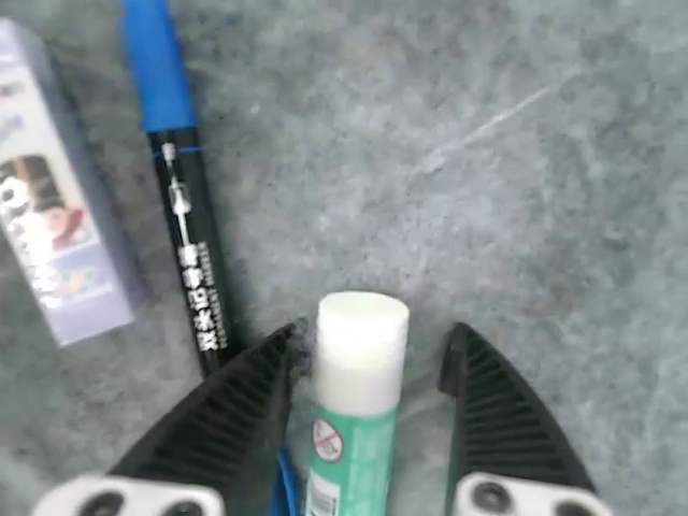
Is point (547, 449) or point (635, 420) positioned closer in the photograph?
point (547, 449)

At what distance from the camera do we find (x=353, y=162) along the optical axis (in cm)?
11.8

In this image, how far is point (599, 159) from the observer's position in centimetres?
12.1

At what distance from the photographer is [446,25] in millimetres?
113

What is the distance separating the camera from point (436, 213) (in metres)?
0.121

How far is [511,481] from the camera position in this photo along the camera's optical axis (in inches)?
3.06

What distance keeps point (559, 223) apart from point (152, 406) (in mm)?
113

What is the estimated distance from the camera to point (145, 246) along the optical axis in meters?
0.116

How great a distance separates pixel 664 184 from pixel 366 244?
77 millimetres

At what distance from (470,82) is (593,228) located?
49 mm

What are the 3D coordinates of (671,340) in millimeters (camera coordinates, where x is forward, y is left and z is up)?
(132, -86, -22)

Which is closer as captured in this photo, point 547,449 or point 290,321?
point 547,449

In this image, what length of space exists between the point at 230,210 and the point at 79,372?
5.5cm

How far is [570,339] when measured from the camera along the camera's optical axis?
0.130 meters

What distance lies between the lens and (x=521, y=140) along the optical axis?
0.119 m

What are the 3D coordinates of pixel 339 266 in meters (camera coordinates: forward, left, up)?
(0.122, 0.003, -0.002)

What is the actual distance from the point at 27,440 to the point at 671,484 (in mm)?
178

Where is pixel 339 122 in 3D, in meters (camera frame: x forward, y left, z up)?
(0.116, 0.003, 0.033)

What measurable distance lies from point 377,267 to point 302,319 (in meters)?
0.024

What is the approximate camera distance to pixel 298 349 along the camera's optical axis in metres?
0.127
